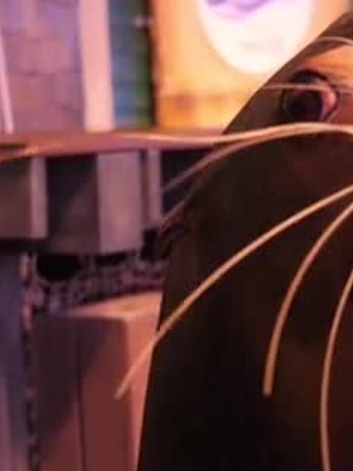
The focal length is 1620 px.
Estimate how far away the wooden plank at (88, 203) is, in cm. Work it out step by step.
Edge pixels: (95, 153), (95, 254)
Physical size ≈ 12.9 cm
Size in pixels = 254 - 153 = 101 px
Distance = focal length · physical size / size in pixels = 1620 · 12.9 / 101 = 206.9 cm
